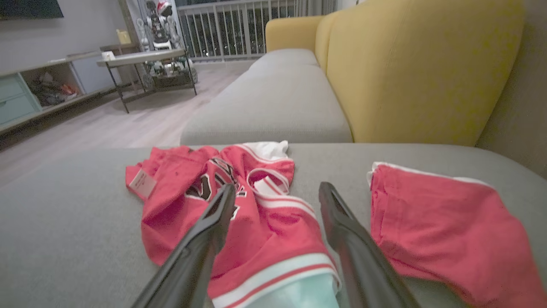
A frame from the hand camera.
the spot at pixel (x=43, y=106) camera depth	172 centimetres
the spot at pixel (x=59, y=145) camera distance	143 centimetres
more distant of the spot at pixel (x=146, y=232) / the spot at pixel (x=63, y=127)	the spot at pixel (x=63, y=127)
the low table @ (x=147, y=56) depth (from camera)	174 centimetres
Euclidean distance the low table @ (x=147, y=56) to the spot at pixel (x=435, y=292)	218 centimetres
farther target (the spot at pixel (x=435, y=292), the spot at pixel (x=316, y=38))	the spot at pixel (x=316, y=38)
the spot at pixel (x=134, y=88) distance from lens	248 centimetres
